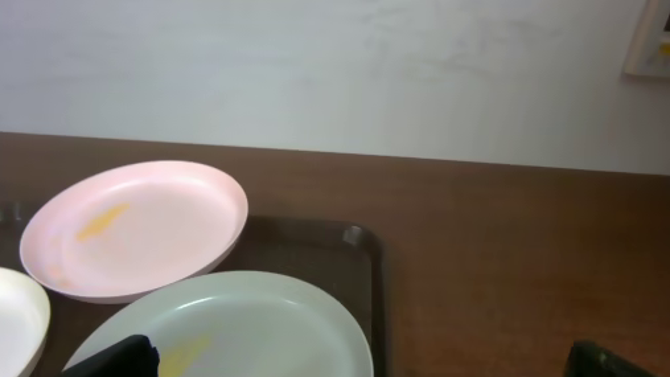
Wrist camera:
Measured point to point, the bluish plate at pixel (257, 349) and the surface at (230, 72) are 40.7 centimetres apart.
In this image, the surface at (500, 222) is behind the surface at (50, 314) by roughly 15.7 centimetres.
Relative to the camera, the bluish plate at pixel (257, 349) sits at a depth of 30.0 centimetres.
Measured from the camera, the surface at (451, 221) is 47.1 centimetres away.
